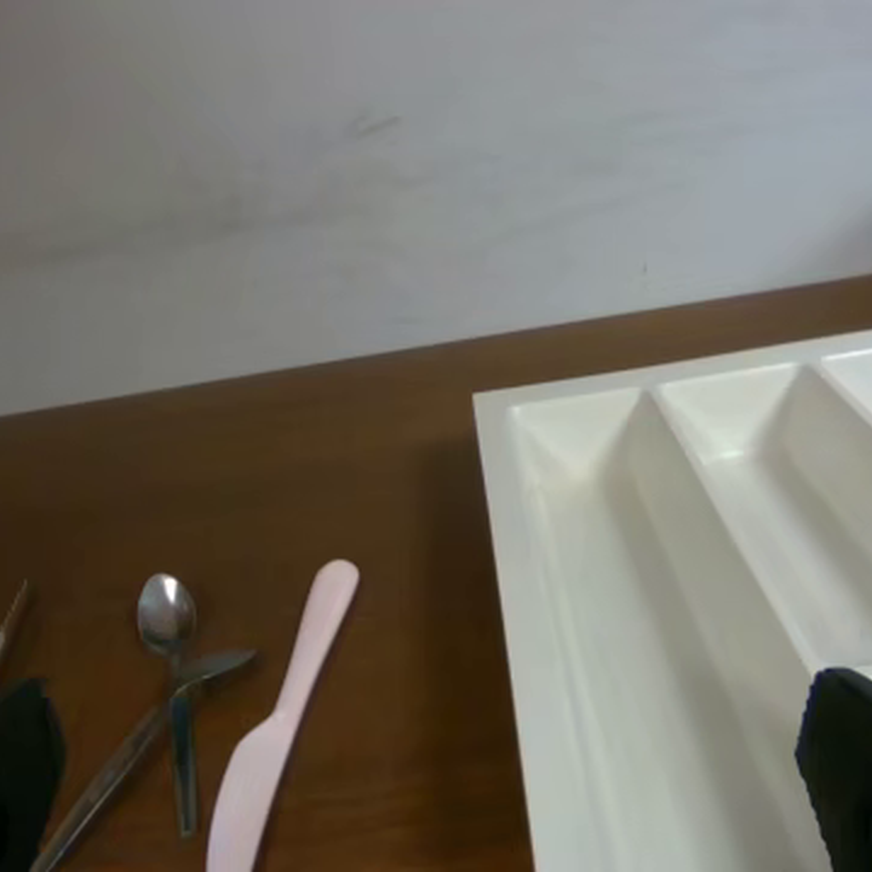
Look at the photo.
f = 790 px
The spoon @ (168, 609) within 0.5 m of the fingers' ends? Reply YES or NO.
YES
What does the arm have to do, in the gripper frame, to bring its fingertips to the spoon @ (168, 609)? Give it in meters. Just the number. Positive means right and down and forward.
-0.126, 0.162, 0.225
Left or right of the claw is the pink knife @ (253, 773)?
left
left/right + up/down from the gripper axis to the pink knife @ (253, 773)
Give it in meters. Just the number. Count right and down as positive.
-0.070, 0.176
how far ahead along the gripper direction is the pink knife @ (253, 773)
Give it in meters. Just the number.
0.143
